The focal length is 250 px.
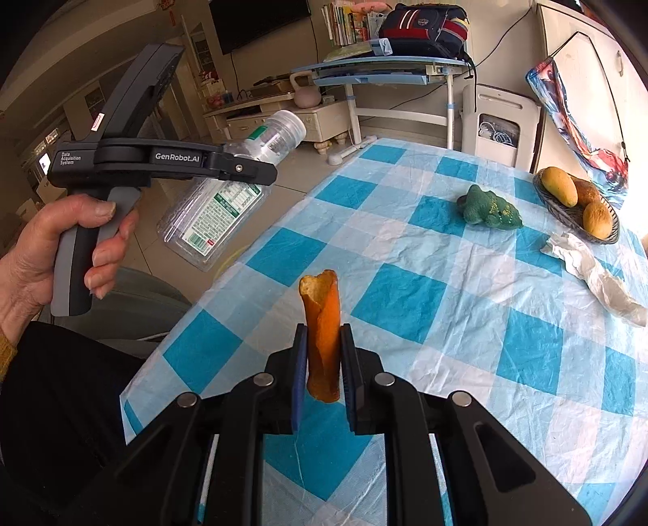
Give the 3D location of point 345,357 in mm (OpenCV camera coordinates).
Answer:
(8, 32, 88)

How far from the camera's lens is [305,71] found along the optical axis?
1068mm

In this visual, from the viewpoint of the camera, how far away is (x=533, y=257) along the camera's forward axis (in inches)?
6.61

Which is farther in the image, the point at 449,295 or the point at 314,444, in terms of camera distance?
the point at 449,295

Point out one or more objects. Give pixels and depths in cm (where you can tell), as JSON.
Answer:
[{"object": "grey chair seat", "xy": [133, 299], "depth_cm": 42.7}, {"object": "curled orange peel", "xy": [321, 307], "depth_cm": 10.1}, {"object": "crumpled white tissue", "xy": [595, 275]}, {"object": "green plush toy", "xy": [489, 208], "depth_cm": 18.7}, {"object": "blue checked tablecloth", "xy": [405, 299], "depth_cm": 17.2}]

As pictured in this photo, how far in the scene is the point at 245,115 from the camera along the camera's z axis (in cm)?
165.2

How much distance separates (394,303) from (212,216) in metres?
0.143

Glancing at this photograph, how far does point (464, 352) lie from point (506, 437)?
0.336 ft

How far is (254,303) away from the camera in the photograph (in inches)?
7.62

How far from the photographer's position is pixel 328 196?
0.277 metres

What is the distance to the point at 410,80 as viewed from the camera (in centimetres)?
68.7

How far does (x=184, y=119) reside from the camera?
321.9cm

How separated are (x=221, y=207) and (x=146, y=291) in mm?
475

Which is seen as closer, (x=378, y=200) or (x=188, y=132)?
(x=378, y=200)

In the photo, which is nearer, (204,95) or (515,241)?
(515,241)

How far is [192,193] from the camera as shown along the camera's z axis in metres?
0.148

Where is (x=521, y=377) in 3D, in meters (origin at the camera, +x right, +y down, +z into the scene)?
(0.128, 0.068, 0.112)

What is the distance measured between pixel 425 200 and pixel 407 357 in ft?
0.575
